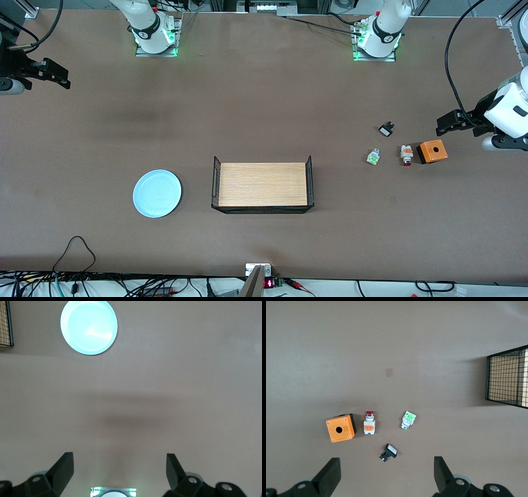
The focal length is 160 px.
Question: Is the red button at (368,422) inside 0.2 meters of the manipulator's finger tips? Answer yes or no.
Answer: no

